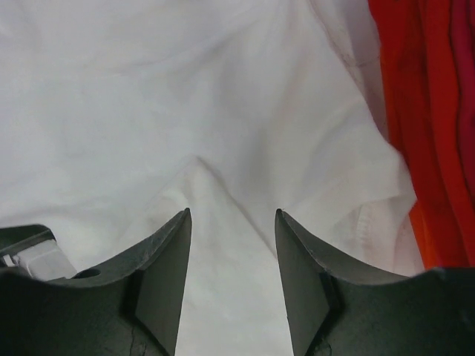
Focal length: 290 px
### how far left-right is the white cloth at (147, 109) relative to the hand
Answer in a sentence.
The side offset from the fingertips to the white cloth works out to 56 millimeters to the left.

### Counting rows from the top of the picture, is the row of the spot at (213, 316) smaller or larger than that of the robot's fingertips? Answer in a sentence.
The row number is larger for the spot at (213, 316).

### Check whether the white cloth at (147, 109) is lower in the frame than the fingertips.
No.

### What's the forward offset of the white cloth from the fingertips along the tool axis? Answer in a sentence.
Along the gripper's pointing direction, the white cloth lies ahead of the fingertips by 77 millimeters.

